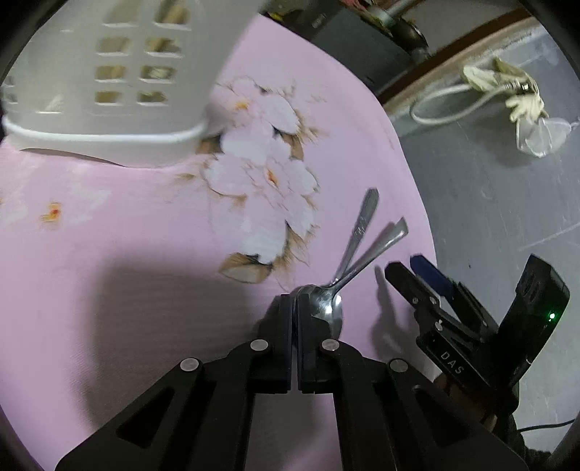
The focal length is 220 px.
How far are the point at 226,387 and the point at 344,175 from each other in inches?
7.81

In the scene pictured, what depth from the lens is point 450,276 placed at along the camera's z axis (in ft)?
1.900

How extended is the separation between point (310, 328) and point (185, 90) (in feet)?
0.377

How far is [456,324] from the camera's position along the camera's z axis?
0.129 metres

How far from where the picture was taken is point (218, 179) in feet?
0.428

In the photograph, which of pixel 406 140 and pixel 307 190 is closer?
pixel 307 190

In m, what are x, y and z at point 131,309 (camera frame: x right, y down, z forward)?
(-0.078, 0.032, 0.085)

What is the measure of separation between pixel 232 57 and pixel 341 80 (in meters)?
0.202

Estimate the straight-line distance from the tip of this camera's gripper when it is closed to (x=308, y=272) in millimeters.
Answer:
27

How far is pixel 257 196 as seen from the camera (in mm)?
142

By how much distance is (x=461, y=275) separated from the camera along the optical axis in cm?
54.4

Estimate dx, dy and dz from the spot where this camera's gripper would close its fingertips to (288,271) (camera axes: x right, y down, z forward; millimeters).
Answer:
(-2, -18, 8)

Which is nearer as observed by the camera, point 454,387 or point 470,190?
point 454,387

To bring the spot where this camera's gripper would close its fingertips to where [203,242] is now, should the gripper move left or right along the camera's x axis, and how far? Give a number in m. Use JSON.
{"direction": "left", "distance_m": 0.048}

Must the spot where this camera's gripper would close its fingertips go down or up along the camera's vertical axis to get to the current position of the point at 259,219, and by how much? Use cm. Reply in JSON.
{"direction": "up", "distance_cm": 5.0}

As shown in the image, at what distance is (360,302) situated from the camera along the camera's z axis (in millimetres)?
172

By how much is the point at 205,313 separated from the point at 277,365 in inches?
2.01

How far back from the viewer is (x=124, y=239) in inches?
3.58

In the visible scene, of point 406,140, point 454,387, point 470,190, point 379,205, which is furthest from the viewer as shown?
point 406,140

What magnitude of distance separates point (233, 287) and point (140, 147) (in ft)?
0.289

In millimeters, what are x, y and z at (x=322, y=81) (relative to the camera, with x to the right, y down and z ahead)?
(43, -229, 248)

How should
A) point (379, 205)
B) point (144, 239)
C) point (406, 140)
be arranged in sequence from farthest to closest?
point (406, 140) > point (379, 205) > point (144, 239)

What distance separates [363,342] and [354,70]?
1198 millimetres

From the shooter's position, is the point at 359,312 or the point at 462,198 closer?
the point at 359,312

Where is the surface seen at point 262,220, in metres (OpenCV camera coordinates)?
(-0.018, -0.015, 0.139)

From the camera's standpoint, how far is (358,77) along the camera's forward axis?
878 mm

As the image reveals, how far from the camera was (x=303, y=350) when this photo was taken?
0.082 meters
